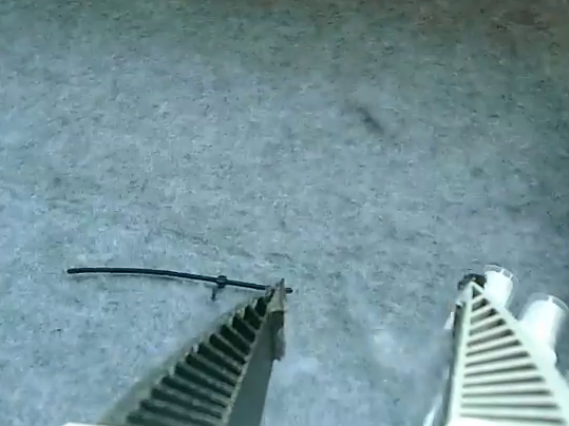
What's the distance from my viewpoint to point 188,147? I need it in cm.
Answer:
27.7 centimeters.
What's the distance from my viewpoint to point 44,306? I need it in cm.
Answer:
22.8 centimeters.
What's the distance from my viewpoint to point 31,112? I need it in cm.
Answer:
29.6 centimeters.
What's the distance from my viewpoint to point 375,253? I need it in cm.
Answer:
23.5 centimeters.
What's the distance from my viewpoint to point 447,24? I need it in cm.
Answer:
32.5 centimeters.
